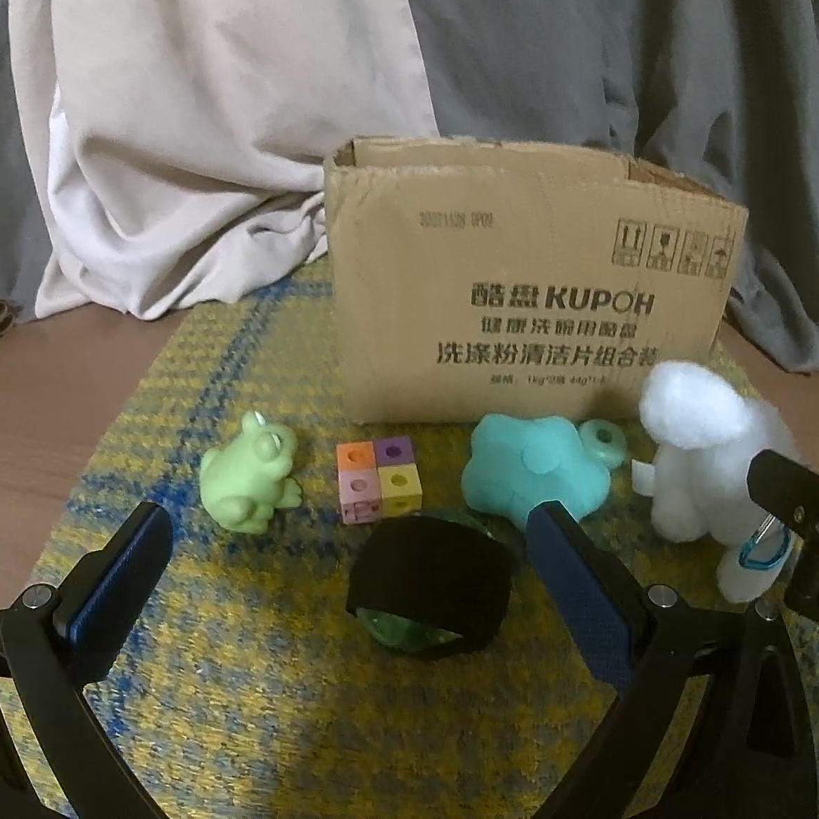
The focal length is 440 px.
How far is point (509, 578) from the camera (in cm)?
13.8
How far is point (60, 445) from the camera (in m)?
0.275
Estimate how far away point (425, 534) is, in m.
0.139
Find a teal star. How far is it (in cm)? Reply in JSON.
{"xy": [537, 475], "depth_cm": 19.5}
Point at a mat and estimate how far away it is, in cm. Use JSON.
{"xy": [228, 714], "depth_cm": 13.4}
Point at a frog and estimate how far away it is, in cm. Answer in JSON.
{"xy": [252, 475], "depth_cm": 20.3}
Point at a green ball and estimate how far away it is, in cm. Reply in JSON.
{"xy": [411, 630], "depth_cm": 12.6}
